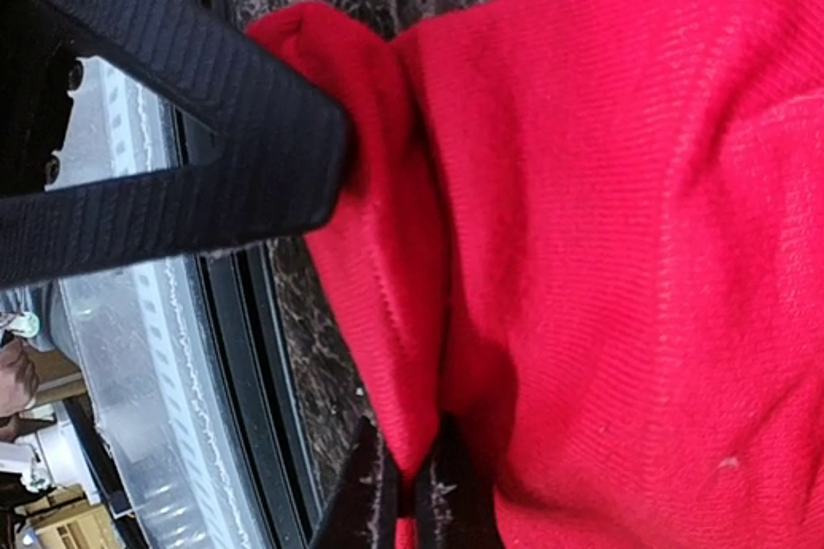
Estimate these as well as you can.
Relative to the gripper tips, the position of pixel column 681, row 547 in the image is lower.
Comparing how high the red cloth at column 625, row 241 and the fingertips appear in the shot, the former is higher.
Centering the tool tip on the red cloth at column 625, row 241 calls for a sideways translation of 0.02 meters right.
